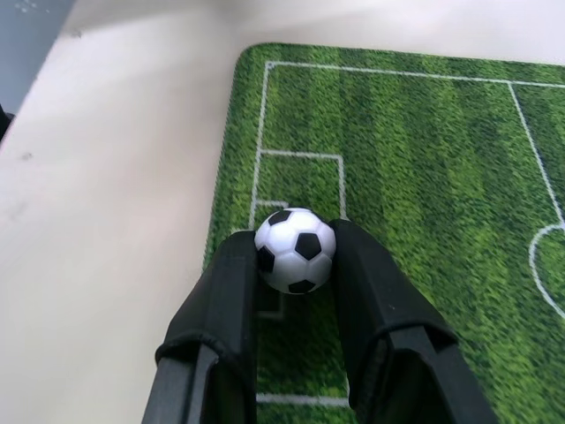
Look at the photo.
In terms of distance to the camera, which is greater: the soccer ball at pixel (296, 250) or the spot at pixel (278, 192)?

spot at pixel (278, 192)

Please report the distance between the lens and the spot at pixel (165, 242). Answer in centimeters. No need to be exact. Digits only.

12

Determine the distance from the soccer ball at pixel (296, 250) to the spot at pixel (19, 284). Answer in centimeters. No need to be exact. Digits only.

9

